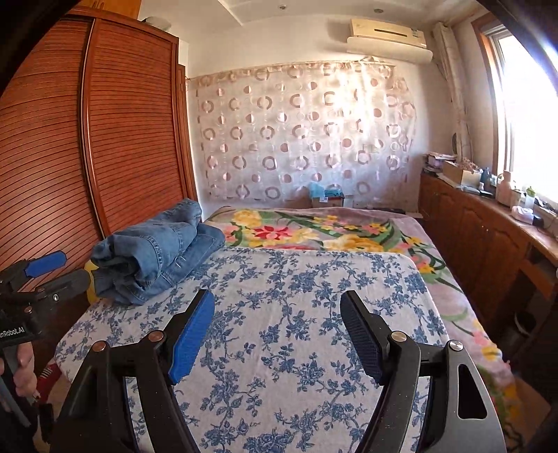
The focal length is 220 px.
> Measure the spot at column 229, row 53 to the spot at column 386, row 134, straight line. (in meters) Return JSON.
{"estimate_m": 1.80}
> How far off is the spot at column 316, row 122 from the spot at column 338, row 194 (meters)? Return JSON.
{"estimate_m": 0.73}
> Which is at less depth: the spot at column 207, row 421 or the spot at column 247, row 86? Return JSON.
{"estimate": "spot at column 207, row 421"}
